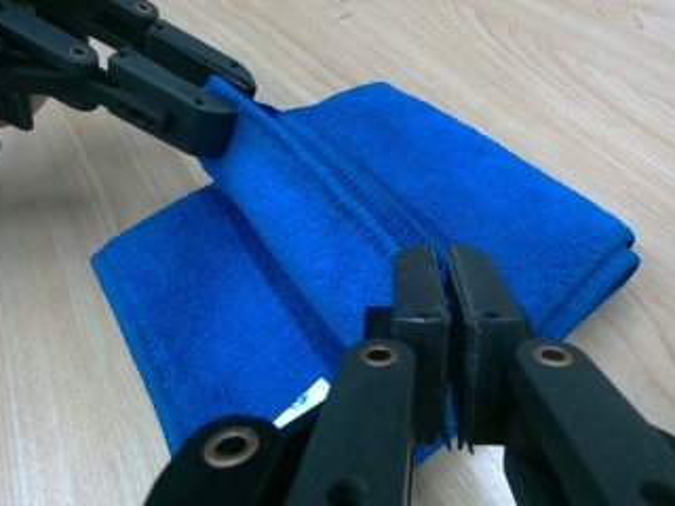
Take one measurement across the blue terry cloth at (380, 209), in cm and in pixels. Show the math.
Physical size ≈ 16.2 cm
Endpoints: (105, 290), (531, 166)
Apparent size = √((531 - 105)² + (290 - 166)²) = 444 px
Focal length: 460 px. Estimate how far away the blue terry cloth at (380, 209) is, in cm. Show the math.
Distance from the camera = focal length × physical size / apparent size = 460 × 16.2 / 444 = 16.8 cm
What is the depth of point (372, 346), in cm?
7.1
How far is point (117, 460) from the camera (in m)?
0.150
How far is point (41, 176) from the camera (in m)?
0.248
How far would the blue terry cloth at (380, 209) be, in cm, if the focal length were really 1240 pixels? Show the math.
Distance from the camera = focal length × physical size / apparent size = 1240 × 16.2 / 444 = 45.2 cm
